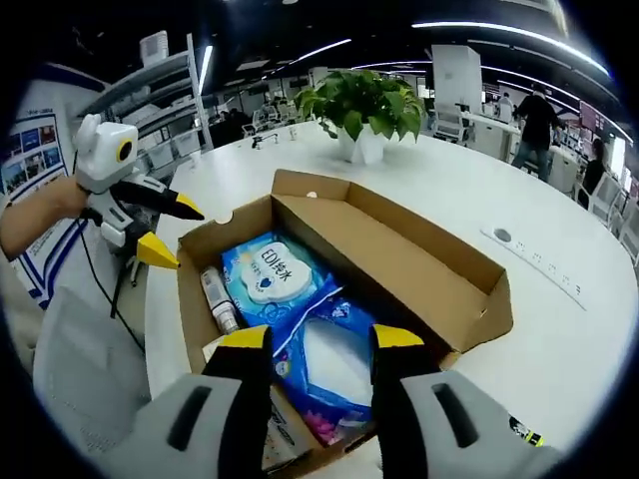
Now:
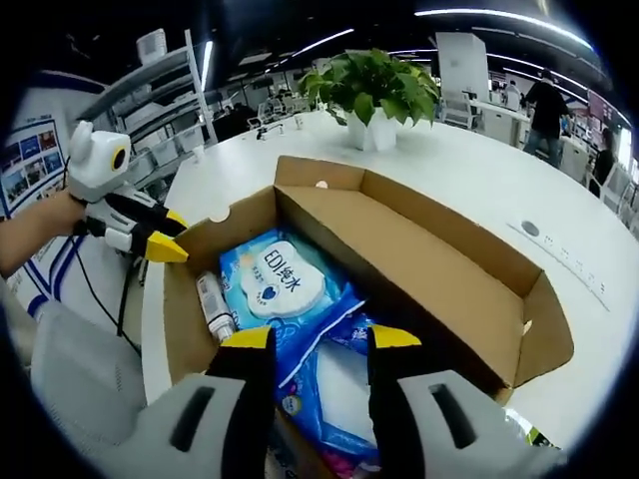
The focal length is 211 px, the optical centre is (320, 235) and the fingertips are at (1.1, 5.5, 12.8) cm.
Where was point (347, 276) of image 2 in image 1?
[329, 269]
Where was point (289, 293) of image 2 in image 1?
[282, 282]
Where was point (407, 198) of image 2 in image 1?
[387, 207]
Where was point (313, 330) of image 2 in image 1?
[300, 310]
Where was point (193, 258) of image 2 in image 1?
[197, 255]
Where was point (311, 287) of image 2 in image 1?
[300, 278]
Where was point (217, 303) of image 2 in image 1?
[219, 293]
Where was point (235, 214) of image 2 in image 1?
[237, 217]
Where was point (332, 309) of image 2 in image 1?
[316, 293]
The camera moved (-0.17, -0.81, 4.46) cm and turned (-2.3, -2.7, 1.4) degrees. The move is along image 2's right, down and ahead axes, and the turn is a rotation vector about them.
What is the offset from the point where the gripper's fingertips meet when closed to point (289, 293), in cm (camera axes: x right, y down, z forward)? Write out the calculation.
Same point in image 1: (282, 282)
Lens distortion: too large to triangulate
Depth ≈ 17.6 cm
Right of the camera ≈ -2.7 cm
Down from the camera ≈ 5.0 cm
From the fingertips = (right, down, depth) − fingertips = (-2.7, 5.0, 17.6) − (1.1, 5.5, 12.8) = (-3.8, -0.5, 4.8) cm
Between the fingers? no
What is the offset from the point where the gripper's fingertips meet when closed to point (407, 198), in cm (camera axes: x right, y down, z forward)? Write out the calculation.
Same point in image 1: (387, 207)
Lens distortion: too large to triangulate
Depth ≈ 26.7 cm
Right of the camera ≈ 12.0 cm
Down from the camera ≈ -5.2 cm
From the fingertips = (right, down, depth) − fingertips = (12.0, -5.2, 26.7) − (1.1, 5.5, 12.8) = (10.9, -10.7, 13.9) cm
Between the fingers? no
